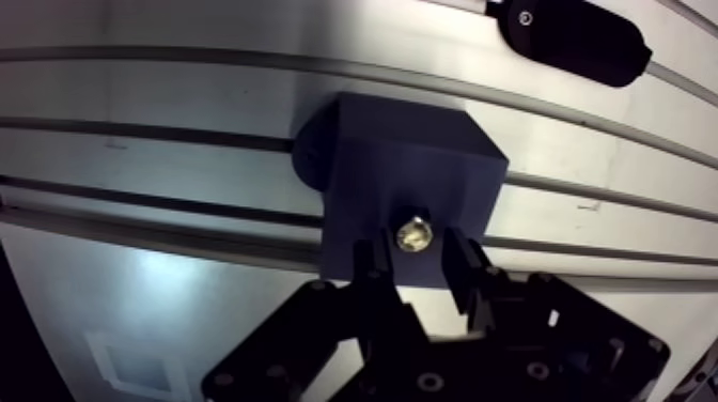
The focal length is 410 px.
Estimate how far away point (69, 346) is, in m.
0.320
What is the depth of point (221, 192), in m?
0.252
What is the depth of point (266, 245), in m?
0.274
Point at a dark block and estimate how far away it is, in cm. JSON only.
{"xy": [417, 158], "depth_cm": 16.6}
